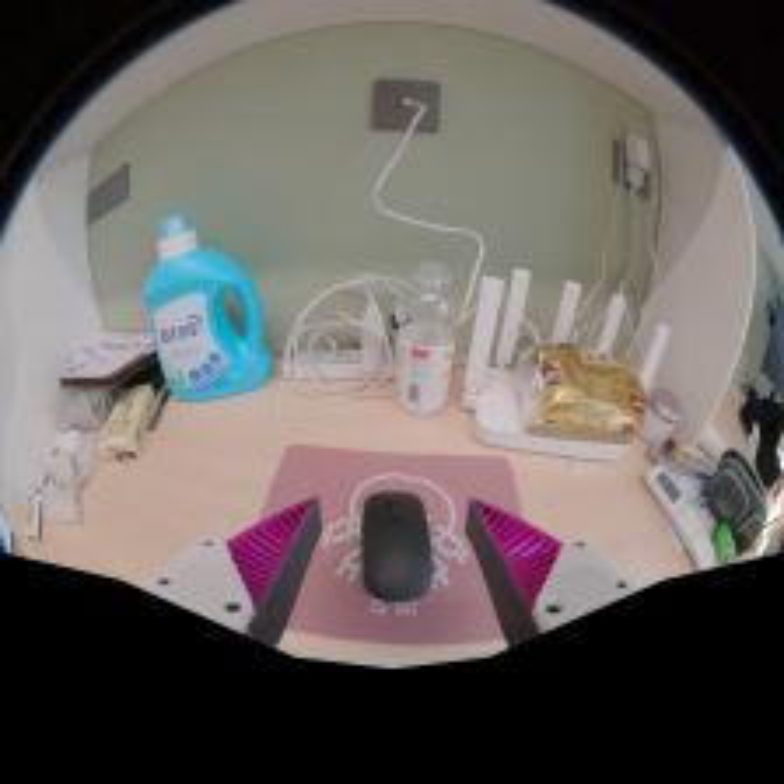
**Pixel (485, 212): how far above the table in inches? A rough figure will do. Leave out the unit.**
10

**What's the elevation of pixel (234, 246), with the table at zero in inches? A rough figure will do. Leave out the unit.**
8

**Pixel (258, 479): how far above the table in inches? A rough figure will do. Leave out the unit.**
0

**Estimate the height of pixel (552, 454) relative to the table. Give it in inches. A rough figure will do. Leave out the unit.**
0

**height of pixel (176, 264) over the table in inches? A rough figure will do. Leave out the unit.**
8

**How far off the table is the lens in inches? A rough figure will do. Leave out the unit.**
10

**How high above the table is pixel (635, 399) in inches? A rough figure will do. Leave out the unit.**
4

